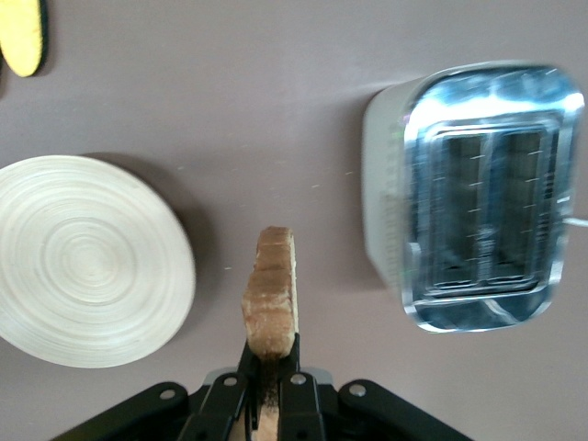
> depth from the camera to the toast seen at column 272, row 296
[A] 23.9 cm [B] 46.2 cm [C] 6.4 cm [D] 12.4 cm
[D]
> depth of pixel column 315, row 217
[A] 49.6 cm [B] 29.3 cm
[A]
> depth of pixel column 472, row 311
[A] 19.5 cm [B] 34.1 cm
[B]
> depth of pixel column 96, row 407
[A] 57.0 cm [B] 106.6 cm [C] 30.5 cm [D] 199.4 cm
[A]
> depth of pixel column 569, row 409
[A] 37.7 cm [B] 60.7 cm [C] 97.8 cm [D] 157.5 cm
[B]
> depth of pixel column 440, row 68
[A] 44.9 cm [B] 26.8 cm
[A]
